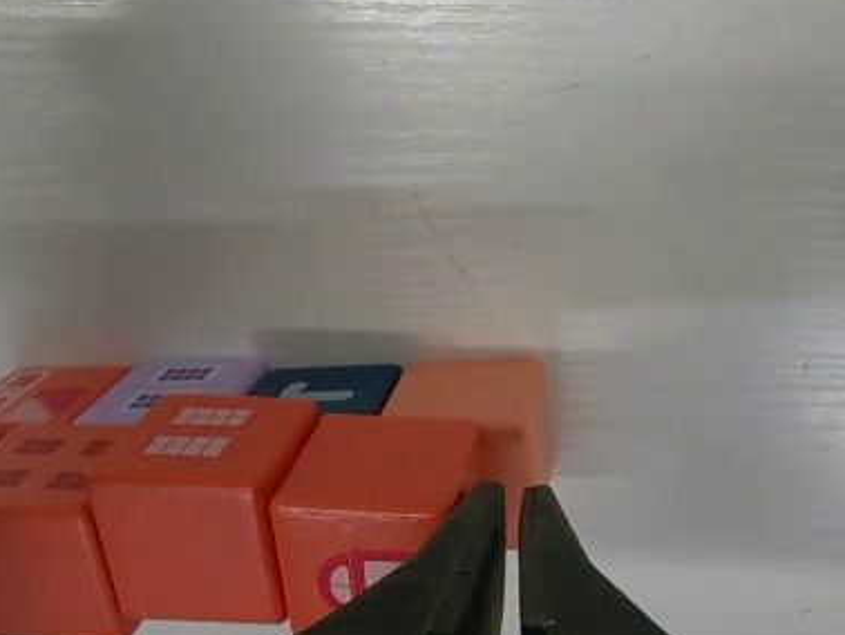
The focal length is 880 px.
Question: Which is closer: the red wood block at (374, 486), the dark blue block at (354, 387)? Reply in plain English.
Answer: Of the red wood block at (374, 486) and the dark blue block at (354, 387), the camera is closer to the red wood block.

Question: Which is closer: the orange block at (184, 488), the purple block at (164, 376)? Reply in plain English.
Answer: Of the orange block at (184, 488) and the purple block at (164, 376), the camera is closer to the orange block.

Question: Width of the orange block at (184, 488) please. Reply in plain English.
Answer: The width across the orange block at (184, 488) works out to 1.1 in.

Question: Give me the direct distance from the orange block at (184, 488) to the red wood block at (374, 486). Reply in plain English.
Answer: The red wood block at (374, 486) lies at a distance from the orange block at (184, 488) of about 1.2 in.

